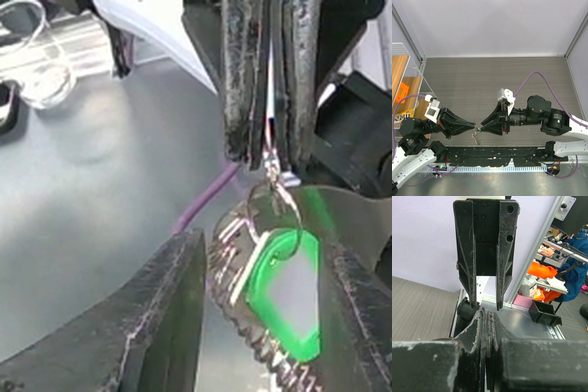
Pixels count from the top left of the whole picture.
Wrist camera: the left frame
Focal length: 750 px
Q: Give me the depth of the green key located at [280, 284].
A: approximately 0.162 m
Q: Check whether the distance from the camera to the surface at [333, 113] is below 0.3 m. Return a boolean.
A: false
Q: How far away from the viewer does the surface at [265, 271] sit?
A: approximately 0.162 m
